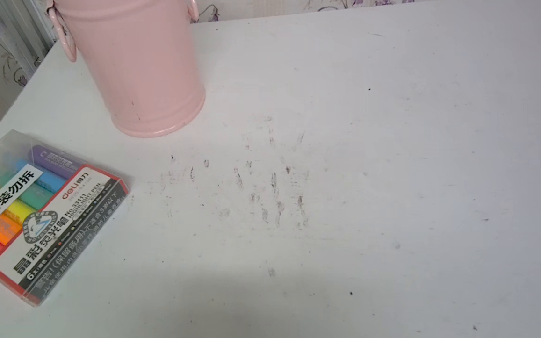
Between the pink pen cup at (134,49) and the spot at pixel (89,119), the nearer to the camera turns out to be the pink pen cup at (134,49).
